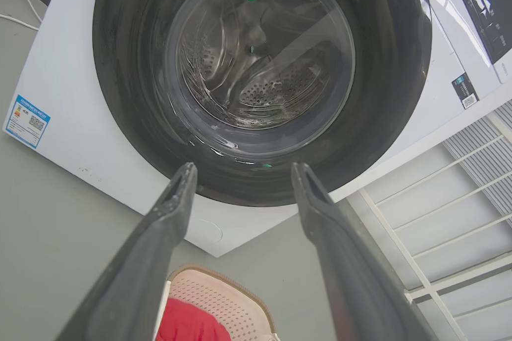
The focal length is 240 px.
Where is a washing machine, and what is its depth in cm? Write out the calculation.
Pixel: (238, 79)
Endpoints: (4, 120), (449, 120)
Size in pixels = 449 - 4 = 445 px
Physical size ~ 90.8 cm
Depth = focal length * physical size / size in pixels = 240 * 90.8 / 445 = 49.0 cm
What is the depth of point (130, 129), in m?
0.45
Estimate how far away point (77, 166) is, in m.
0.56
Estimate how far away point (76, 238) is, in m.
0.53
